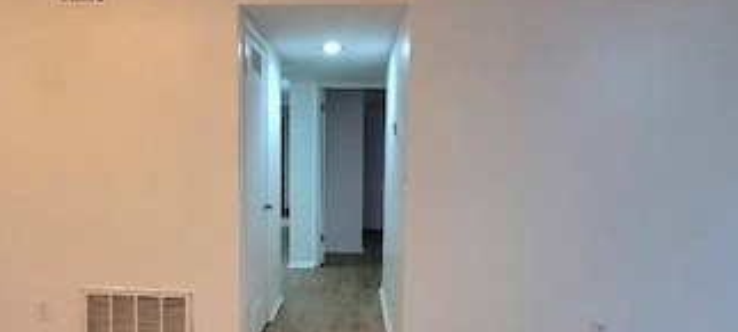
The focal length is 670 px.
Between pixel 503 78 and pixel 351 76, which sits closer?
pixel 503 78

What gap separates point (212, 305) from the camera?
3.75 meters

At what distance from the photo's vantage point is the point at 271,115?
4.99 metres

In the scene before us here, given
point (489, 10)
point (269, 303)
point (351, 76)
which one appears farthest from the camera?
point (351, 76)

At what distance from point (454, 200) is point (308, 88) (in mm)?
3992

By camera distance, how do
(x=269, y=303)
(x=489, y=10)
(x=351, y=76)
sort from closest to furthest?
(x=489, y=10)
(x=269, y=303)
(x=351, y=76)

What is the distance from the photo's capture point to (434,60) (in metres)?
3.48

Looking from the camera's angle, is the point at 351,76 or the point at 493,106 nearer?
the point at 493,106

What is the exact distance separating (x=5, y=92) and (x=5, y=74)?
10cm

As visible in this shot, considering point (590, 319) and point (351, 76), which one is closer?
point (590, 319)

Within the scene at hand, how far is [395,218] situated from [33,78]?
2.29 m

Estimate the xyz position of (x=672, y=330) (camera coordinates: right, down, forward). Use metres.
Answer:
(1.58, 0.87, 3.54)

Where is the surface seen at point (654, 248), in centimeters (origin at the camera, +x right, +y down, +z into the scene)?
(146, 43, 352)

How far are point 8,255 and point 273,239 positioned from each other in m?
2.01

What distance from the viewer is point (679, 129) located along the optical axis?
3.49 meters

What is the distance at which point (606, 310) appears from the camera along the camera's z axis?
353cm

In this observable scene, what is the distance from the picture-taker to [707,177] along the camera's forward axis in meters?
3.49

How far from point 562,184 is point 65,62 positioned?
275 cm

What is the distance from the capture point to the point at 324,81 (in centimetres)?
718

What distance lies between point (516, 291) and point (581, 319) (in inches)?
14.4

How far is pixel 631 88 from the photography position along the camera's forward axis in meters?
3.49

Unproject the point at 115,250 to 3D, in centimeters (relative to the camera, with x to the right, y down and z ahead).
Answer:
(-146, 49, 371)

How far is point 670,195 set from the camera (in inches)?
138
